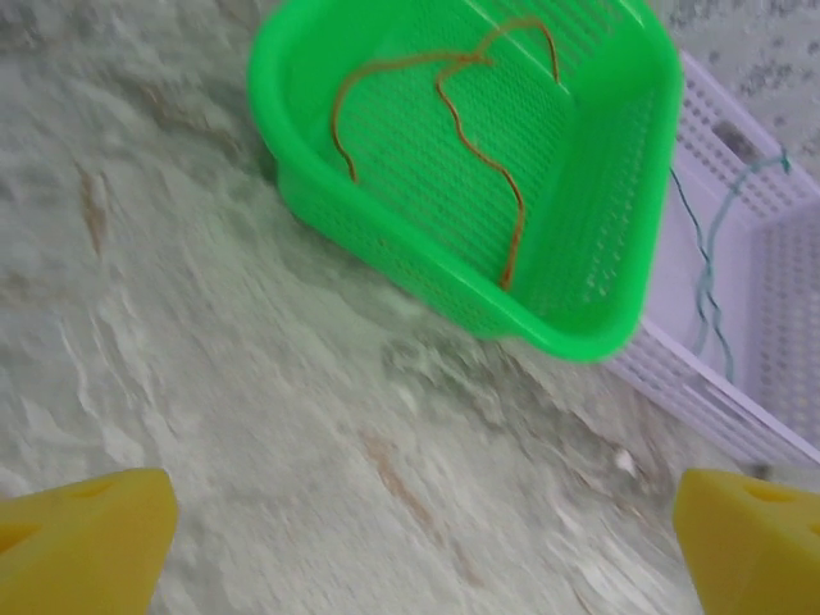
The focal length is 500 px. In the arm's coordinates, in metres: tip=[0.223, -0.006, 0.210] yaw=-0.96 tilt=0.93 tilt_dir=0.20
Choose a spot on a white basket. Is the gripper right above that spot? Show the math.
White basket: pixel (761, 417)
Where the gripper would land: (239, 502)
Gap right in the picture ≈ 0.351 m
Gap up in the picture ≈ 0.062 m
Picture right, in the arm's axes = (cos(yaw), sin(yaw)) = (cos(-0.96), sin(-0.96)) = (0.574, -0.819)
Picture up, in the arm's axes = (-sin(yaw), cos(yaw)) = (0.819, 0.574)
Move = gap right * picture right + gap up * picture up = 0.351 * (0.574, -0.819) + 0.062 * (0.819, 0.574) = (0.252, -0.252) m
New position = tip + move = (0.223, -0.006) + (0.252, -0.252) = (0.475, -0.258) m
Length of the move = sqrt(0.252^2 + (-0.252)^2) = 0.356 m
Lined up (within 0.02 m)? 0.356 >= 0.02, so no
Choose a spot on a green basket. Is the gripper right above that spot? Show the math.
Green basket: pixel (584, 141)
Where the gripper would land: (239, 502)
Gap right in the picture ≈ 0.265 m
Gap up in the picture ≈ 0.317 m
Picture right, in the arm's axes = (cos(yaw), sin(yaw)) = (cos(-0.96), sin(-0.96)) = (0.574, -0.819)
Picture up, in the arm's axes = (-sin(yaw), cos(yaw)) = (0.819, 0.574)
Move = gap right * picture right + gap up * picture up = 0.265 * (0.574, -0.819) + 0.317 * (0.819, 0.574) = (0.412, -0.035) m
New position = tip + move = (0.223, -0.006) + (0.412, -0.035) = (0.635, -0.041) m
Length of the move = sqrt(0.412^2 + (-0.035)^2) = 0.413 m
Lined up (within 0.02 m)? 0.413 >= 0.02, so no
